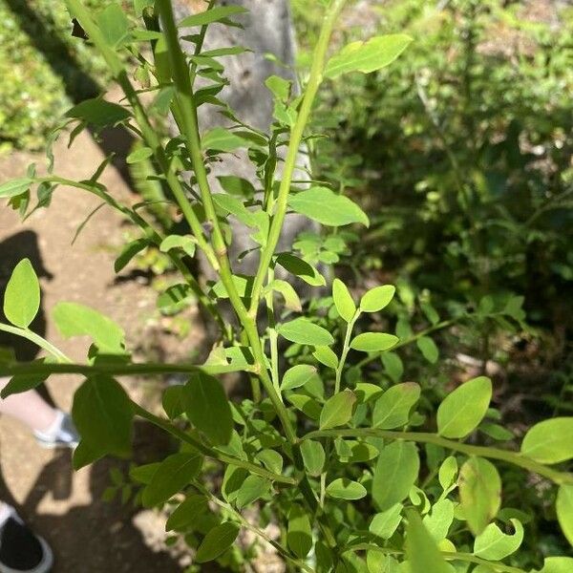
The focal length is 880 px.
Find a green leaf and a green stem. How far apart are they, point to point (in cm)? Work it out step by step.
Green leaf: at (102, 418), depth ≈ 27.1 cm
Green stem: at (150, 235), depth ≈ 39.3 cm
Gap in the image plane ≈ 6.3 cm
Depth gap = 39.3 - 27.1 = 12.2 cm
Straight-line distance = √(gap in the image plane² + depth gap²) = √(6.3² + 12.2²) = 13.7 cm
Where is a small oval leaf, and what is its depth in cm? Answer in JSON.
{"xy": [464, 408], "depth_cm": 29.6}
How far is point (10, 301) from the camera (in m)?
0.326
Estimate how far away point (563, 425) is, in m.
0.276
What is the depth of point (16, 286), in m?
0.326
